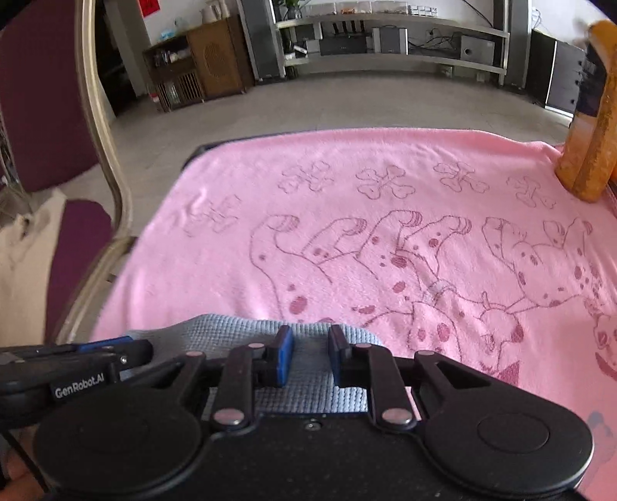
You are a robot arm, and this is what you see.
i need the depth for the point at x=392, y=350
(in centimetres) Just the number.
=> 19.6
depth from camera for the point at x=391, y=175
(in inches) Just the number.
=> 12.5
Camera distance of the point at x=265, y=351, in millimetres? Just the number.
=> 100
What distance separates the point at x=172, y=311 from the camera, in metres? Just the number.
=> 0.239
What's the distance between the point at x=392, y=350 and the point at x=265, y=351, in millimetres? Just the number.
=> 125
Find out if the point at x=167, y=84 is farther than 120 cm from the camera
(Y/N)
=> Y
